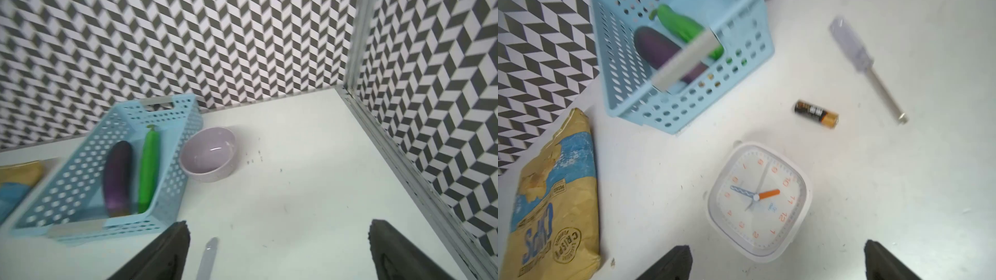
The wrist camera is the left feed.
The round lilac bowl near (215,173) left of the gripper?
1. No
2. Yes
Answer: 2
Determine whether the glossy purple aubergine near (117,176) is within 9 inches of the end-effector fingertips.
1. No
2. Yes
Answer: 1
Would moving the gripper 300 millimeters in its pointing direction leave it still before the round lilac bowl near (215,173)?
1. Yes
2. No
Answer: 2
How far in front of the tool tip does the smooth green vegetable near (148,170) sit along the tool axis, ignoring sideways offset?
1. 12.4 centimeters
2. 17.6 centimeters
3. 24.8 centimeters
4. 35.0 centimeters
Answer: 3
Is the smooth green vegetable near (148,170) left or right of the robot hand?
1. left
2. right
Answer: 1
